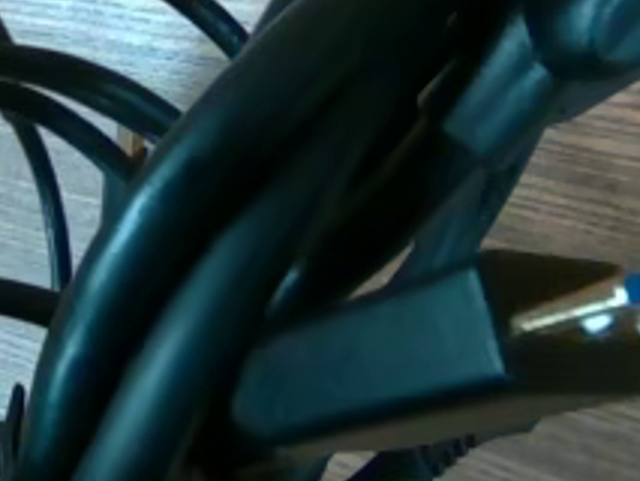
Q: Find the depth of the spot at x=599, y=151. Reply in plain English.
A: The spot at x=599, y=151 sits 22.6 centimeters from the camera.
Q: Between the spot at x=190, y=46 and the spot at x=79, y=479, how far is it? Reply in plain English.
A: The spot at x=79, y=479 and the spot at x=190, y=46 are 20.2 centimeters apart.
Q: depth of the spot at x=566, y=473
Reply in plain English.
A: The range from the camera to the spot at x=566, y=473 is 23.9 centimeters.
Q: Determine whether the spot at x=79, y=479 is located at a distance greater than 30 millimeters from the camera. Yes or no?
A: yes
